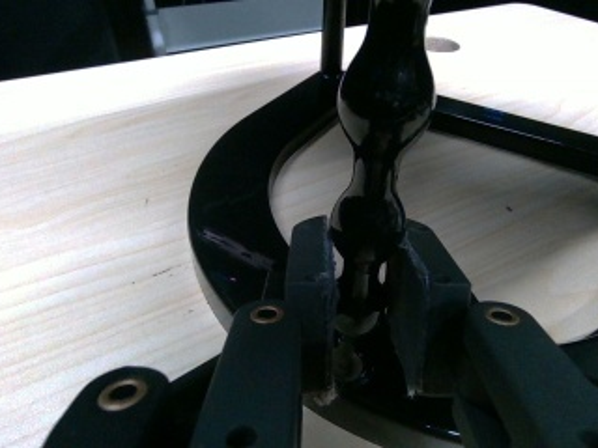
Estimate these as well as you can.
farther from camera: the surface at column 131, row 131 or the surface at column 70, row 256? The surface at column 131, row 131 is farther.
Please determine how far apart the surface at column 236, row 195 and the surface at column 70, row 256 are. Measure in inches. My estimate is 3.1 in.
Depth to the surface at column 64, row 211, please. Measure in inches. It's 8.4 in away.
